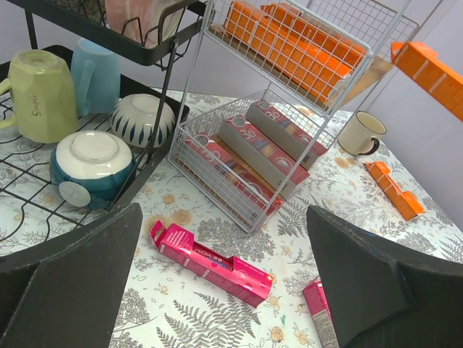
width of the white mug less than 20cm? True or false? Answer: true
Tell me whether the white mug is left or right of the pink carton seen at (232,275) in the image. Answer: right
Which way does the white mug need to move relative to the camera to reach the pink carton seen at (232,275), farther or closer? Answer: closer
